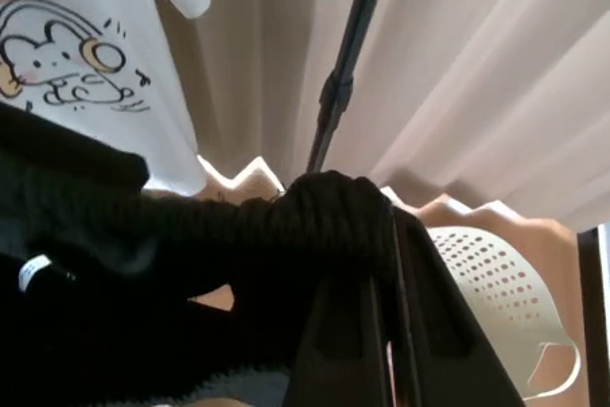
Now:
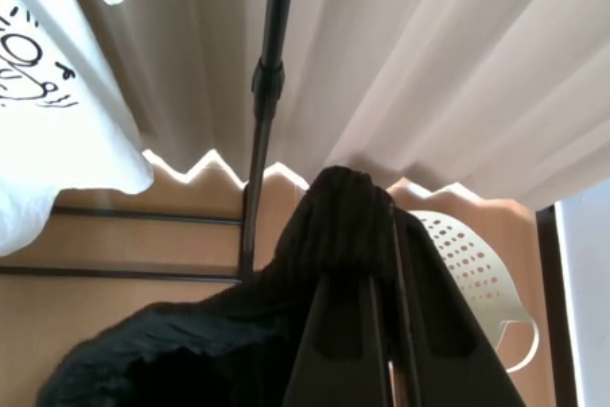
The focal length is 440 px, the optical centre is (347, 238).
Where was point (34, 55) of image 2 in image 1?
[118, 63]
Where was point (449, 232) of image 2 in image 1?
[490, 249]
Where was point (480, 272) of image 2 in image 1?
[519, 292]
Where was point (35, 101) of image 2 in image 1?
[112, 105]
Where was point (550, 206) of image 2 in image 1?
[592, 229]
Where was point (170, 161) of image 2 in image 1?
[219, 166]
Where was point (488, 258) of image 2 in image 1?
[529, 278]
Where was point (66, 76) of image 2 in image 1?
[143, 83]
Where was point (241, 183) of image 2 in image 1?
[283, 191]
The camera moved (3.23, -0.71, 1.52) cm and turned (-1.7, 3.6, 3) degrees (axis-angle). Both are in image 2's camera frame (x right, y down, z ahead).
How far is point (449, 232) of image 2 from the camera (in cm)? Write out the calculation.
Same point in image 1: (490, 249)
Lens distortion: small
Corrected for the turn = (490, 249) rotated by (1.7, -3.6, -3) degrees = (460, 229)
Shift in x = 460 - 449 = 11 px
Pixels from centre = 460 - 347 = 113 px
Depth = (focal length * move right - pixels from centre * move ahead) / shift = (440 * 3.23 - 113 * 1.52) / 11 = (1421.2 - 171.76) / 11 = 1249.44 / 11 = 113.6 cm
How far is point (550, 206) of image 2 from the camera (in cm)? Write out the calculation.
Same point in image 1: (592, 229)
Lens distortion: small
Corrected for the turn = (592, 229) rotated by (1.7, -3.6, -3) degrees = (556, 205)
Shift in x = 556 - 550 = 6 px, too small to triangulate
Depth ~ 148.3 cm
